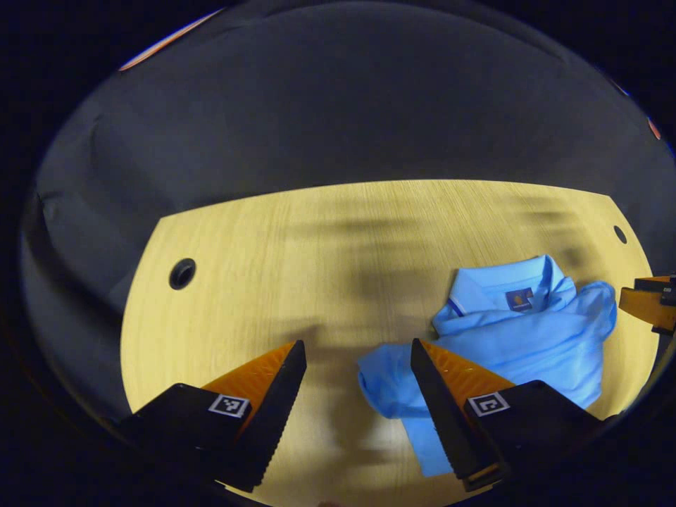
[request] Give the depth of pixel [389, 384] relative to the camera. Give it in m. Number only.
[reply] 0.162
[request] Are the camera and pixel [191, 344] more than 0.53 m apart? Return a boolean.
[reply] False
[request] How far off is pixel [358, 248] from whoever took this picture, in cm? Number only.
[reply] 26.3
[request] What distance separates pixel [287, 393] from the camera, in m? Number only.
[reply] 0.097
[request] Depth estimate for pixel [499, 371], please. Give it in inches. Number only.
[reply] 5.6
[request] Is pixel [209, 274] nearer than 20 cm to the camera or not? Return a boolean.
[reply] False
